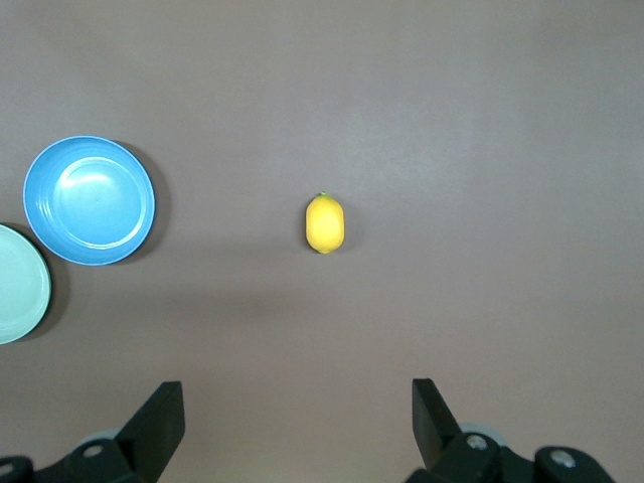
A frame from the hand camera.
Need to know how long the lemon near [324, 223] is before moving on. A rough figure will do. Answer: 92 mm
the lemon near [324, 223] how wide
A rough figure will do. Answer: 58 mm
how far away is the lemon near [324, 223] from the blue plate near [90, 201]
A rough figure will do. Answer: 370 mm
